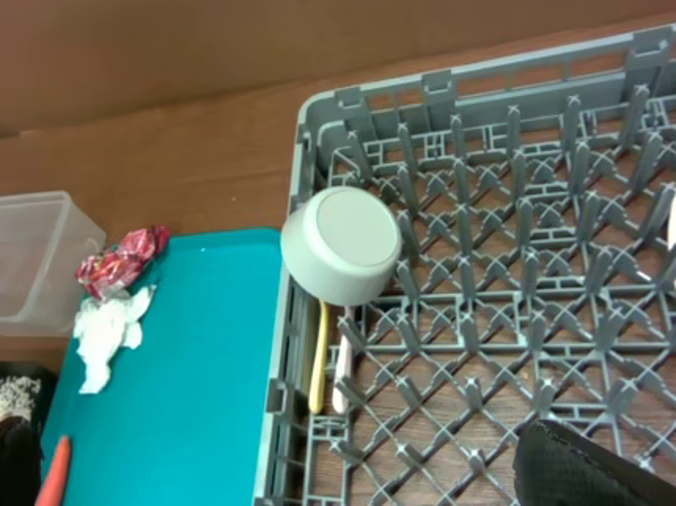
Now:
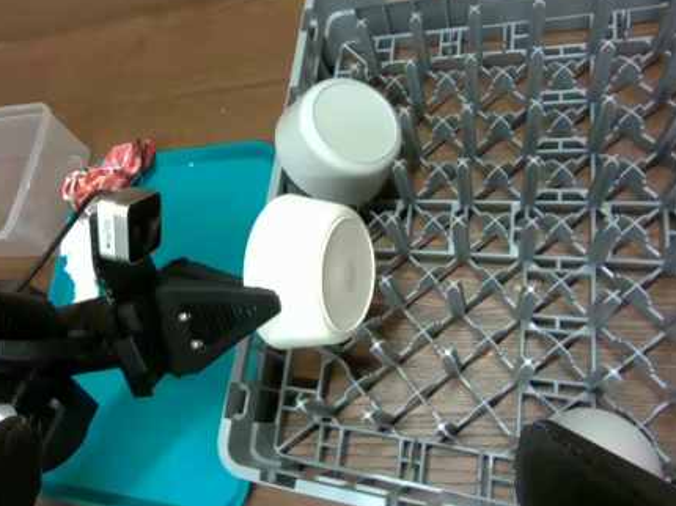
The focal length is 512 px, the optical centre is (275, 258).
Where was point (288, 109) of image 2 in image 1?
[291, 216]
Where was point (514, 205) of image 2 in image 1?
[516, 294]
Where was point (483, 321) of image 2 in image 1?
[500, 412]
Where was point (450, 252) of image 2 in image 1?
[460, 345]
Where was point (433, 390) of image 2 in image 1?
[459, 490]
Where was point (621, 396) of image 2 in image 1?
hidden
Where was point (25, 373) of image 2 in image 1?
moved
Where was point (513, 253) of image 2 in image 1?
[521, 343]
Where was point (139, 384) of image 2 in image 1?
moved
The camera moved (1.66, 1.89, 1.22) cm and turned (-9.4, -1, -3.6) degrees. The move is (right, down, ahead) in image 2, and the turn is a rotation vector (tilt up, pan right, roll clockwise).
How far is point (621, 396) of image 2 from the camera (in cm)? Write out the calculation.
In image 1: hidden, so can't triangulate
Depth by eye: about 38.9 cm
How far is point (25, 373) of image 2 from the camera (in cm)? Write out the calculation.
In image 1: it moved, so can't triangulate
Depth by eye: about 36.8 cm
